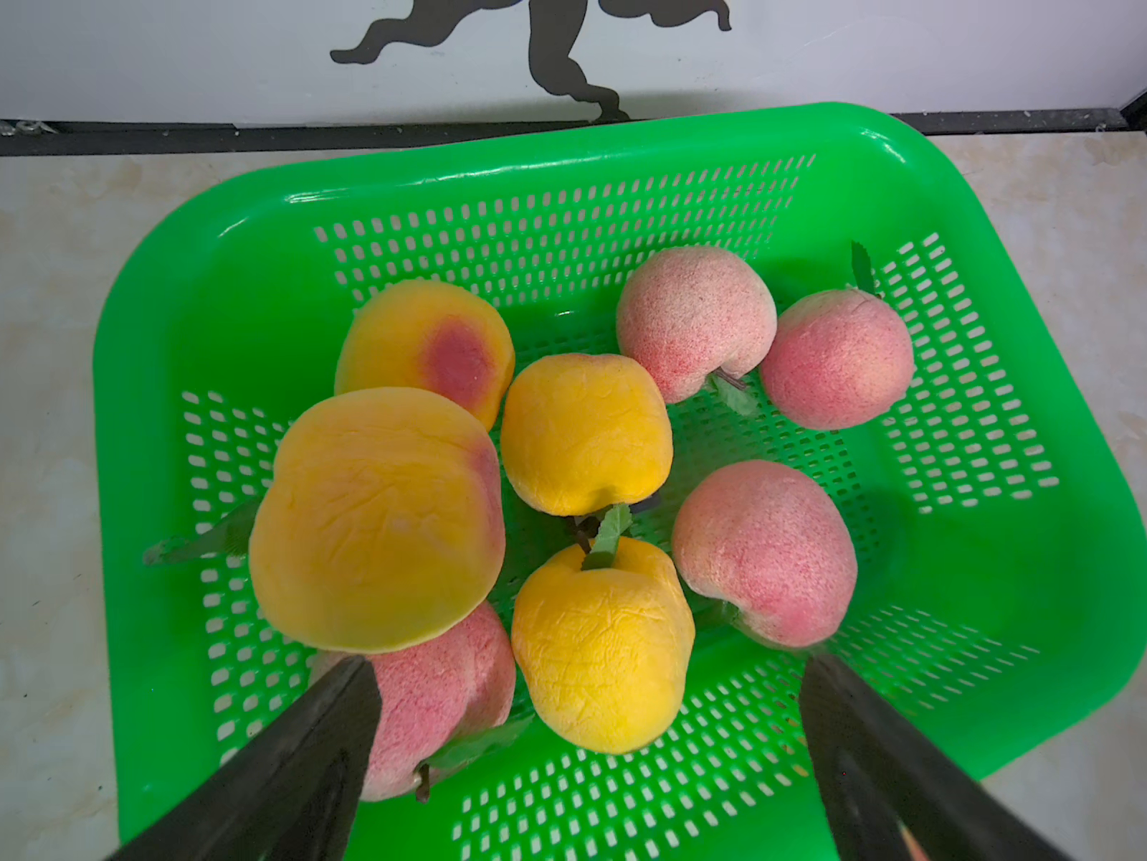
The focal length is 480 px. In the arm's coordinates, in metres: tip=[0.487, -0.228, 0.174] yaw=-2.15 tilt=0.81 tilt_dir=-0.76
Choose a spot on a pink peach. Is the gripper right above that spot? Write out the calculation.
Pink peach: pixel (440, 694)
Spot straight below the gripper: (540, 641)
Offset right in the image ≈ -0.033 m
Offset up in the image ≈ -0.013 m
Image right, in the arm's axes = (cos(yaw), sin(yaw)) = (cos(-2.15), sin(-2.15)) = (-0.547, -0.837)
Image up, in the arm's axes = (-sin(yaw), cos(yaw)) = (0.837, -0.547)
Move = offset right × image right + offset up × image up = -0.033 × (-0.547, -0.837) + (-0.013) × (0.837, -0.547) = (0.007, 0.035) m
Goal = tip + move = (0.487, -0.228) + (0.007, 0.035) = (0.494, -0.193) m
Length of the move = √(0.007² + 0.035²) = 0.036 m
Lined up (within 0.02 m)? 0.036 ≥ 0.02, so no
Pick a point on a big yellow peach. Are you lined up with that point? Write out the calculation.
Big yellow peach: pixel (378, 521)
Spot straight below the gripper: (540, 641)
Offset right in the image ≈ -0.047 m
Offset up in the image ≈ 0.032 m
Image right, in the arm's axes = (cos(yaw), sin(yaw)) = (cos(-2.15), sin(-2.15)) = (-0.547, -0.837)
Image up, in the arm's axes = (-sin(yaw), cos(yaw)) = (0.837, -0.547)
Move = offset right × image right + offset up × image up = -0.047 × (-0.547, -0.837) + 0.032 × (0.837, -0.547) = (0.052, 0.022) m
Goal = tip + move = (0.487, -0.228) + (0.052, 0.022) = (0.539, -0.206) m
Length of the move = √(0.052² + 0.022²) = 0.056 m
Lined up (within 0.02 m)? 0.056 ≥ 0.02, so no
